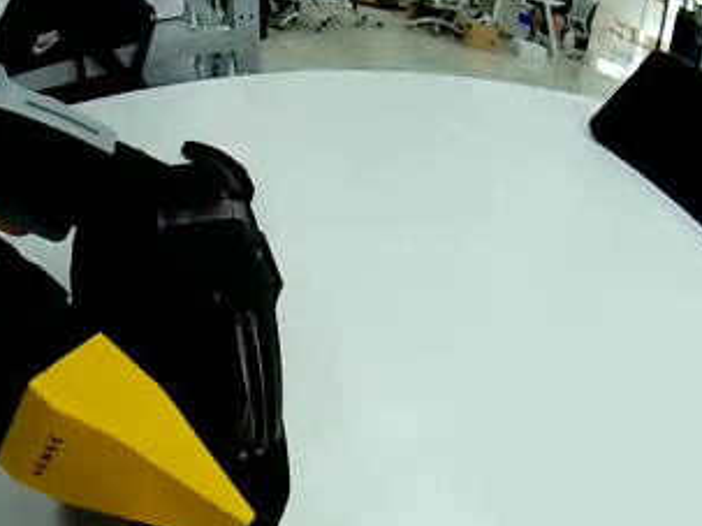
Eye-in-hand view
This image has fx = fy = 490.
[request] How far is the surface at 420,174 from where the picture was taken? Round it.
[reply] 31 centimeters
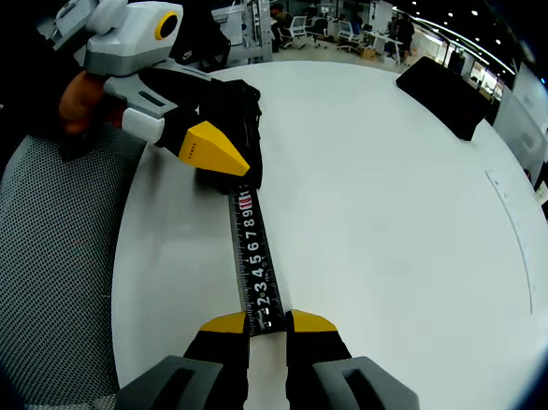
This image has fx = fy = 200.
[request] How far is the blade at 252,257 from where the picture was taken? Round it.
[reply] 12 centimeters
